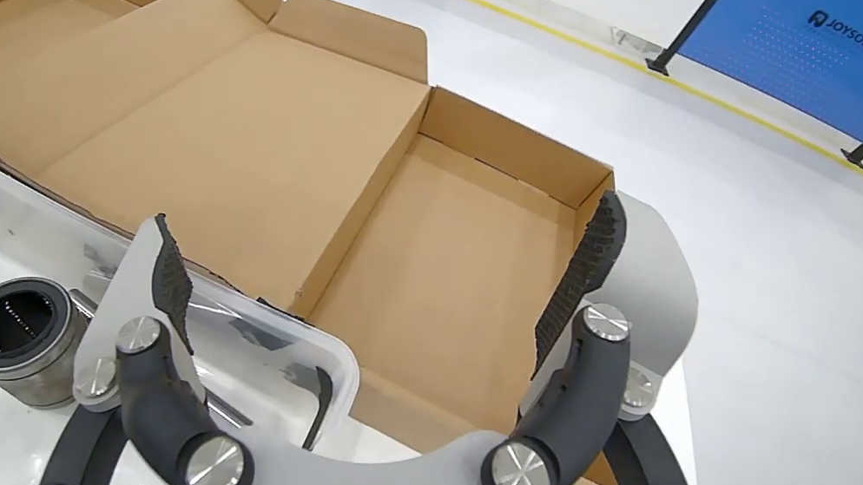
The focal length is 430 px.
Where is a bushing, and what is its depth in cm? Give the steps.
Position in the image: (19, 340)
Opposite edges: (10, 393), (34, 277)
Size in the image = sqrt((34 - 10)^2 + (393 - 277)^2) = 118 px
Actual size: about 6.0 cm
Depth = focal length * actual size / size in the image = 430 * 6.0 / 118 = 21.9 cm
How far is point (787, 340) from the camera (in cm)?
126.2
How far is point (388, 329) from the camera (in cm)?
32.4
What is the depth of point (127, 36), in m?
0.39
